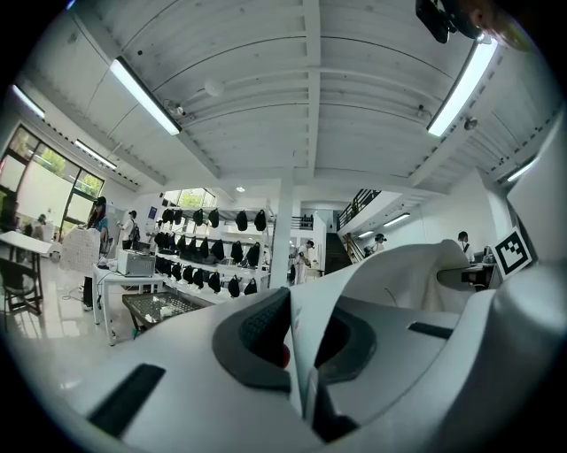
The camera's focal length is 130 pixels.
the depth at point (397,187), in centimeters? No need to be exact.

Approximately 203 cm.

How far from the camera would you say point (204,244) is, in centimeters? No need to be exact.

It's 161 cm away.

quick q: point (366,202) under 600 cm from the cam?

Yes

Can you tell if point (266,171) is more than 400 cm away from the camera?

No

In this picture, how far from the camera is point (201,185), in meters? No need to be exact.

2.66 m, roughly.

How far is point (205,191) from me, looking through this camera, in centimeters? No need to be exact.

The depth is 668 cm.

